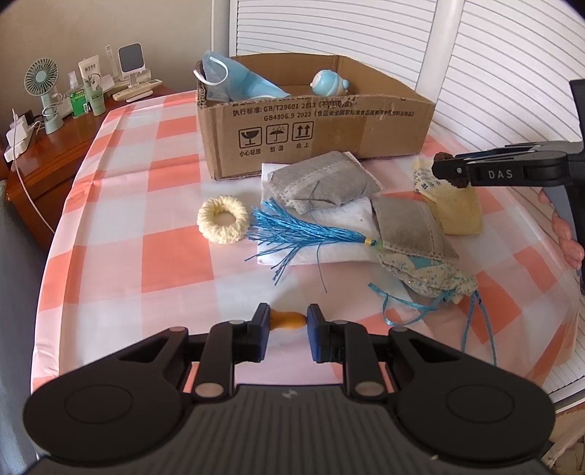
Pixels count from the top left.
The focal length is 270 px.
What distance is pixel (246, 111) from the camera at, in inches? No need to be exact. Approx. 8 inches
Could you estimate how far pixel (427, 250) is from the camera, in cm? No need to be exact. Approx. 18 centimeters
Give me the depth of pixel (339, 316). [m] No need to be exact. Approx. 0.17 meters
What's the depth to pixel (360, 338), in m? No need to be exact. Approx. 0.09 meters
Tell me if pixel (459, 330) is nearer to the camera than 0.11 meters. No
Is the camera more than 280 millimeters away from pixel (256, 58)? Yes
